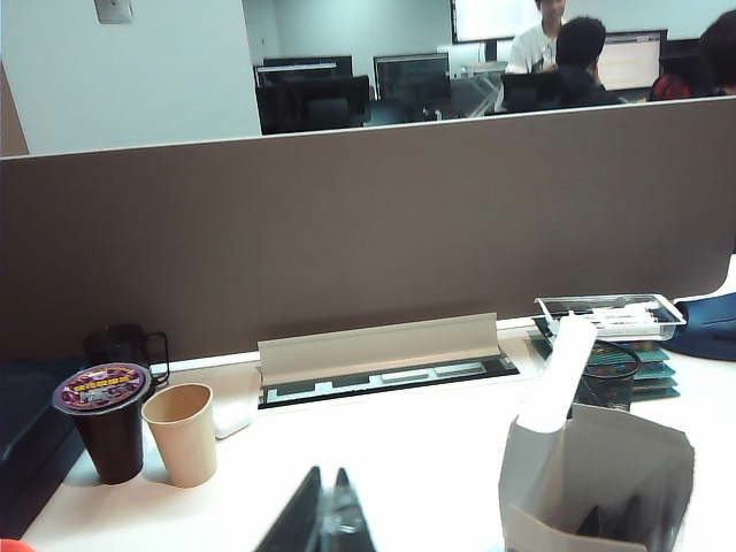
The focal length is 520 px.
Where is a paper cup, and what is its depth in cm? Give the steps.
Pixel: (177, 413)
Opposite edges: (176, 386), (182, 487)
Size in the image = sqrt((182 - 176)^2 + (487 - 386)^2) = 101 px
Real size: about 11.0 cm
Depth = focal length * real size / size in the image = 520 * 11.0 / 101 = 56.6 cm
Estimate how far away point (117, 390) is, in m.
0.571
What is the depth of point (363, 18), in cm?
420.1
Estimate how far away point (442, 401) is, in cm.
70.2
